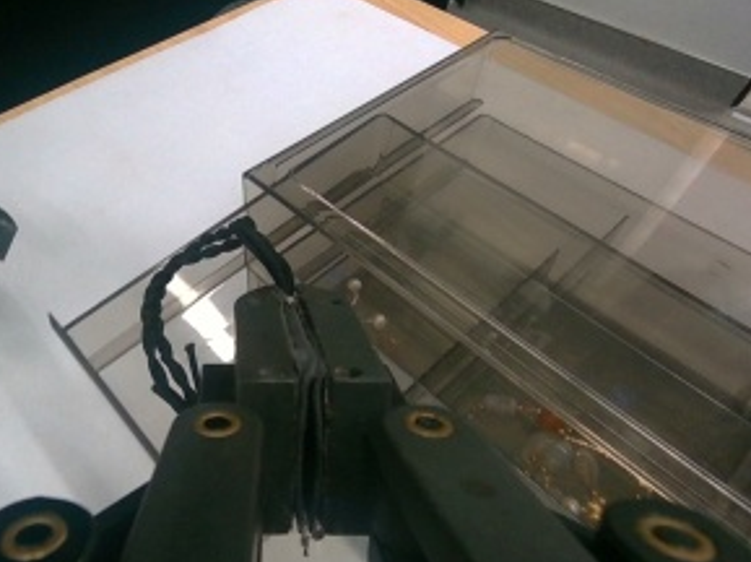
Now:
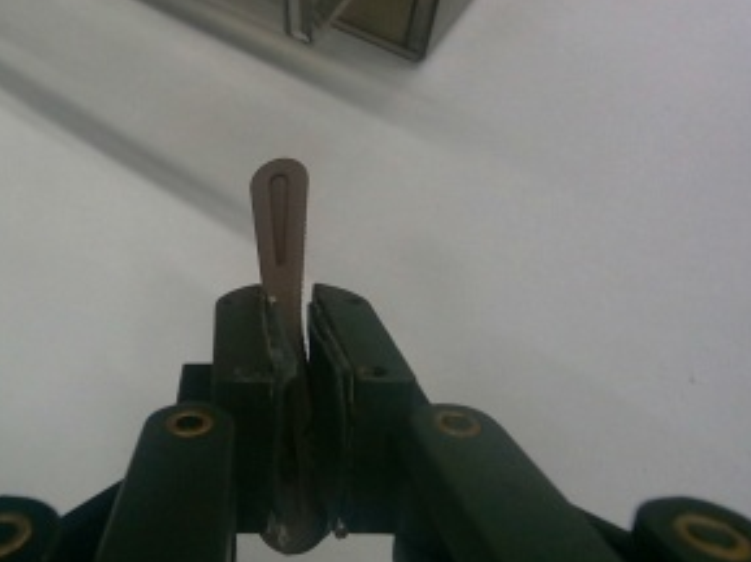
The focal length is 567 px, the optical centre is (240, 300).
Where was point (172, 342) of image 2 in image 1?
out of view
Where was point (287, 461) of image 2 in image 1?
on the gripper
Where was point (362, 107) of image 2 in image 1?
out of view
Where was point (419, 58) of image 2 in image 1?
out of view
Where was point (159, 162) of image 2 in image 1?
out of view
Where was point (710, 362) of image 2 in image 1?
out of view
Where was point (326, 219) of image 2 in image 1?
out of view
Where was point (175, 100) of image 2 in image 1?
out of view
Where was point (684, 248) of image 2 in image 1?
out of view
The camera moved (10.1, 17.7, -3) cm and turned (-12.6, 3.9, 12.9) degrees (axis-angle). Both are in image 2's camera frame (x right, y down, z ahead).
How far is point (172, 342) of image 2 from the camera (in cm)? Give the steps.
In image 1: out of view, so can't triangulate
Depth: about 18.8 cm
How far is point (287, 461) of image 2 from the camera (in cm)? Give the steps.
In image 1: it moves with the camera, so can't triangulate
Depth: about 8.8 cm
